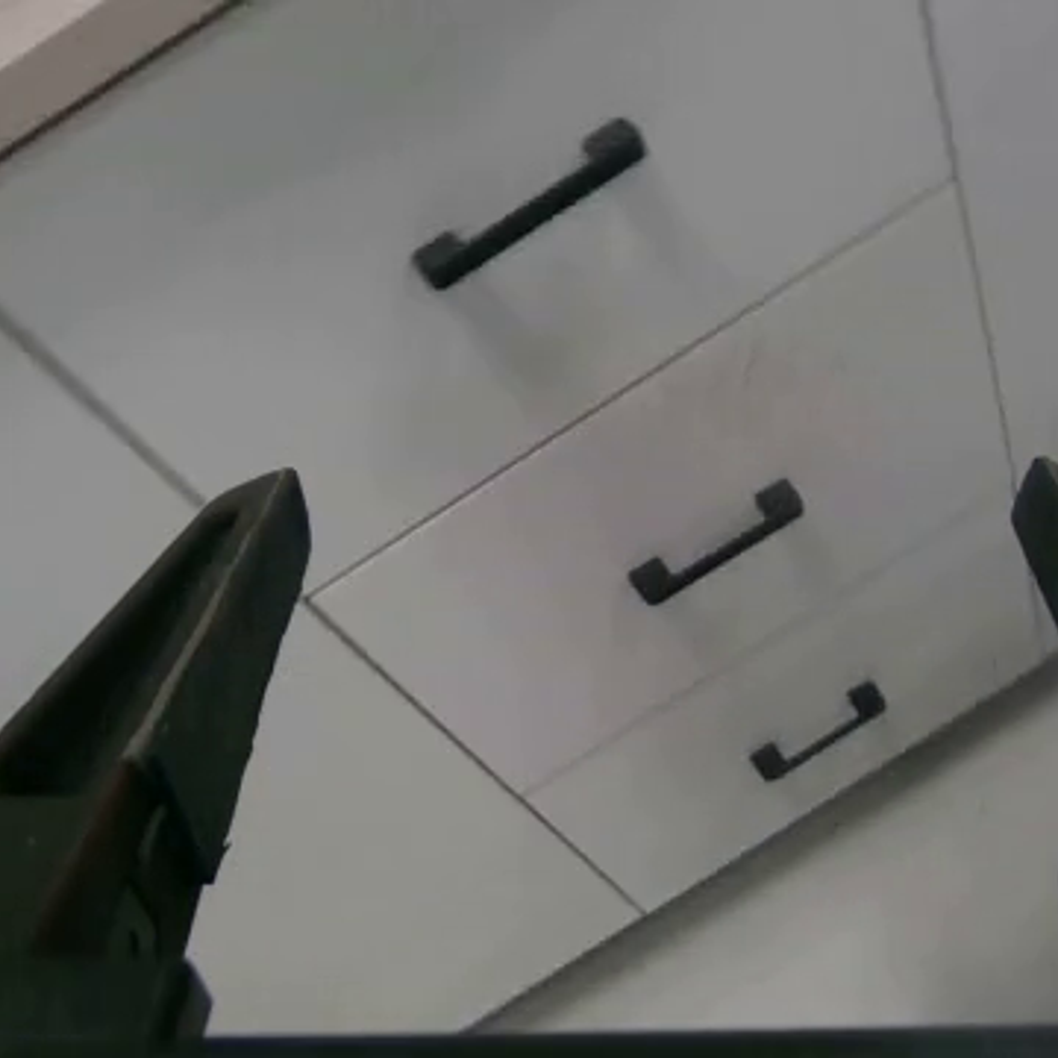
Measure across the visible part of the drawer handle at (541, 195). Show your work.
Actual size ≈ 9.7 cm
Opposite edges: (425, 274), (637, 132)
Size in the image = √((637 − 425)² + (274 − 132)²) = 255 px
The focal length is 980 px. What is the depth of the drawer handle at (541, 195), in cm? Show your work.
Depth = focal length × actual size ÷ size in the image = 980 × 9.7 ÷ 255 = 37.3 cm
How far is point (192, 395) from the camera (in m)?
0.377
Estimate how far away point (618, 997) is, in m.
0.801
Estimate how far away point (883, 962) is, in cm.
74.4
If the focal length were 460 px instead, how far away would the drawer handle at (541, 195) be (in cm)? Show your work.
Depth = focal length × actual size ÷ size in the image = 460 × 9.7 ÷ 255 = 17.5 cm
